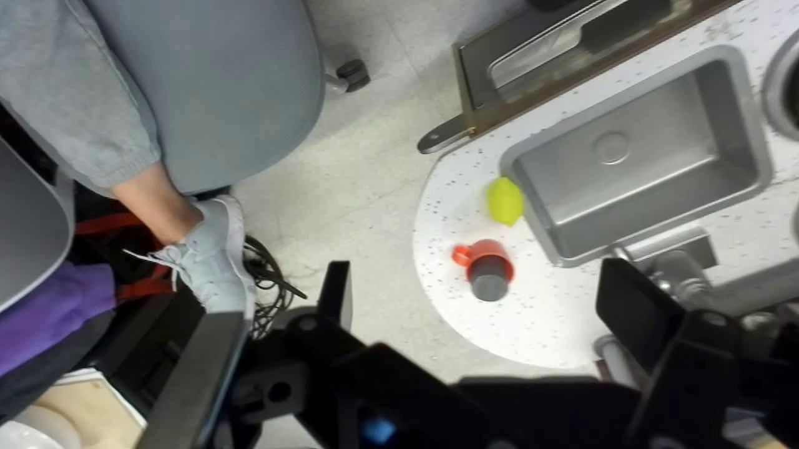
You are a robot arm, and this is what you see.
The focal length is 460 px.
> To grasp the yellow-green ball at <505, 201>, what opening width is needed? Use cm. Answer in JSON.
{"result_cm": 4.9}
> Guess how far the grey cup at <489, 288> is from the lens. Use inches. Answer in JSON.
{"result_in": 20.6}
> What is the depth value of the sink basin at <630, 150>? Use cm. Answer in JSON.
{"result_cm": 56.5}
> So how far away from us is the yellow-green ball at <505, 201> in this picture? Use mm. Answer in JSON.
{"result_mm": 504}
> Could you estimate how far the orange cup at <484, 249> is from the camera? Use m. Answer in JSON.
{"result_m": 0.566}
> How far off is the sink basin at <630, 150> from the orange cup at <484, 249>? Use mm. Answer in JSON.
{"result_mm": 217}
